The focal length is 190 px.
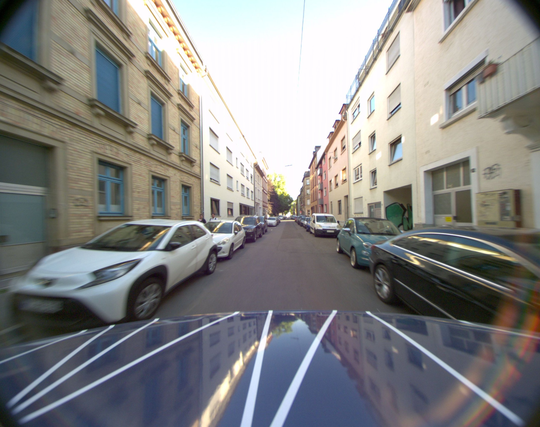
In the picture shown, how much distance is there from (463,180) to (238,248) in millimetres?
9057

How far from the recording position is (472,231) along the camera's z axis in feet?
20.2

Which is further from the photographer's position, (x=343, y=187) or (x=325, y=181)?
(x=325, y=181)

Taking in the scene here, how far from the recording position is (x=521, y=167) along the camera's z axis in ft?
16.2

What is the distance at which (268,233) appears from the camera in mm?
18162

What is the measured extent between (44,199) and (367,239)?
28.3 ft

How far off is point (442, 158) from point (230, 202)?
16050 mm

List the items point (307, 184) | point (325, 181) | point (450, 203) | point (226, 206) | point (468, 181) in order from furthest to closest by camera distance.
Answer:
point (307, 184), point (325, 181), point (226, 206), point (450, 203), point (468, 181)

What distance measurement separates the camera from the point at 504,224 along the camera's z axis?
16.9 ft

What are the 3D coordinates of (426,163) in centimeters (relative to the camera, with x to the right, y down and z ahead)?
(682, -227, 829)

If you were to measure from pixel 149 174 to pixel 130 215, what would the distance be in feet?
6.59

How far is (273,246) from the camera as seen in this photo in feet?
34.7

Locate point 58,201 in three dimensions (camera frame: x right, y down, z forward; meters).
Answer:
(-5.44, -0.37, 4.84)

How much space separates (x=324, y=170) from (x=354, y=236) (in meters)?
27.7

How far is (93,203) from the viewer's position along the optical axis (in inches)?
225

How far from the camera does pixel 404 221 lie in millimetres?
11836

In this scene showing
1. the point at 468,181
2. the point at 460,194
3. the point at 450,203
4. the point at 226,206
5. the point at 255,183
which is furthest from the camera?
the point at 255,183

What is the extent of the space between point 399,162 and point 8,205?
568 inches

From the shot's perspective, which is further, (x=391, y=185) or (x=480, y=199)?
(x=391, y=185)

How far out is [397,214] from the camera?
471 inches

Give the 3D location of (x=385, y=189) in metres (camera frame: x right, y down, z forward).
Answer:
(7.17, -1.63, 11.86)

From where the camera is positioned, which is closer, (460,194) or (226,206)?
(460,194)

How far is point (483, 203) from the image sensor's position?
18.6 feet
